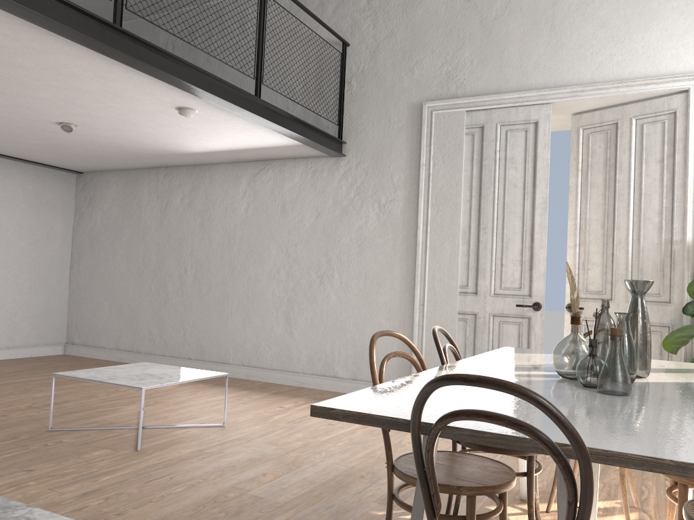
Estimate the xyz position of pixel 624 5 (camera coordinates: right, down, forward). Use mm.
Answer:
(2374, -2221, 5140)

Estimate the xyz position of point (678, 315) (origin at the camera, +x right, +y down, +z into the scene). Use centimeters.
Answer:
(268, 40, 485)

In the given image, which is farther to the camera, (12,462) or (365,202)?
(365,202)

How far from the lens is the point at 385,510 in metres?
2.94

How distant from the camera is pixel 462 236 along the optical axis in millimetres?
5725

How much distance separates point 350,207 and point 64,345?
4581 mm

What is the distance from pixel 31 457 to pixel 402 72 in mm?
4658

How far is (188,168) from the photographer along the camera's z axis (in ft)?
23.9

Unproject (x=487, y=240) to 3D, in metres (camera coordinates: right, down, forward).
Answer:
(1.31, -0.23, 5.59)

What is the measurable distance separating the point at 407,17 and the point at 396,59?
16.6 inches

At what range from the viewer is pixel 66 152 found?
6845mm

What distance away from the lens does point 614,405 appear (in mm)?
1712

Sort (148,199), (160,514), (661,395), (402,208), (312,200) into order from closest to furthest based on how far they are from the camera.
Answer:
(661,395) < (160,514) < (402,208) < (312,200) < (148,199)

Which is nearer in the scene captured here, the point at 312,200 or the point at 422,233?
the point at 422,233

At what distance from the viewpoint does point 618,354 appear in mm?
1914

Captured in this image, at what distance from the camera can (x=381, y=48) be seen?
20.3 feet

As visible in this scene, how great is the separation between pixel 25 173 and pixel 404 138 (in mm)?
4877

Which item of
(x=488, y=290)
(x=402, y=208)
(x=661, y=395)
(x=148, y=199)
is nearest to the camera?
(x=661, y=395)

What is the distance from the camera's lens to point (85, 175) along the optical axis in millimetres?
8132

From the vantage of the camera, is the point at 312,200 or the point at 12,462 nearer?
the point at 12,462

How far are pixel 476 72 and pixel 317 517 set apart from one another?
440cm

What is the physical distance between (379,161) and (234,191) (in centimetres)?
184

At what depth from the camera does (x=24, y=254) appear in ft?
24.8
